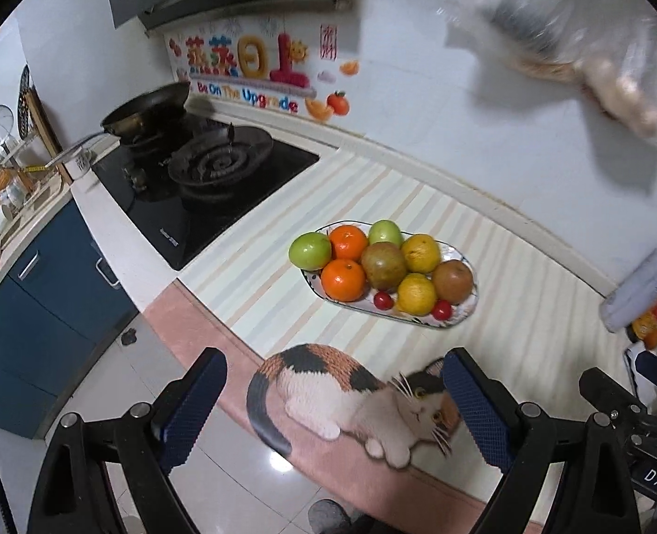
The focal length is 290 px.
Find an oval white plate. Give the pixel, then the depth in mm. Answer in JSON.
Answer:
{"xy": [464, 308], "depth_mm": 392}

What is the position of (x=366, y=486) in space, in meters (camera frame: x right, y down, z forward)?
(0.045, 0.269, 0.275)

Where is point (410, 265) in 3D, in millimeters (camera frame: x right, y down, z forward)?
(121, -2, 412)

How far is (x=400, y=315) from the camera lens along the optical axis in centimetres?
39.5

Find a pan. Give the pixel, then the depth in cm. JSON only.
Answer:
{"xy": [149, 112], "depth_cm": 59.2}

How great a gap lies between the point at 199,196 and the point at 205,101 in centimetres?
55.0

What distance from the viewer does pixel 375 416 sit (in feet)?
1.079

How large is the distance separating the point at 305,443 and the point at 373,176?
52.2 cm

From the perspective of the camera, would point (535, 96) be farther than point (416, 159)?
No

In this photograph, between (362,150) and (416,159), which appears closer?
(416,159)

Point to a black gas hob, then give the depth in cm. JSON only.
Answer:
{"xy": [219, 180], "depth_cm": 50.8}

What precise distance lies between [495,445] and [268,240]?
0.469 m

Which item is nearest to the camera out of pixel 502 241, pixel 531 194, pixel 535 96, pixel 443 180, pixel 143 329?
pixel 535 96

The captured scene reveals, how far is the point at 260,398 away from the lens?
342 millimetres

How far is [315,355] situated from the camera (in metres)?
0.379

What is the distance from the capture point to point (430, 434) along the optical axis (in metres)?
0.310

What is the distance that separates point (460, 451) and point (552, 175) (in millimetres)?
478

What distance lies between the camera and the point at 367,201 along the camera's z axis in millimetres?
552

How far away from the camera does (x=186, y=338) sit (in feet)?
1.274

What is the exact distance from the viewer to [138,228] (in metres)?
0.515
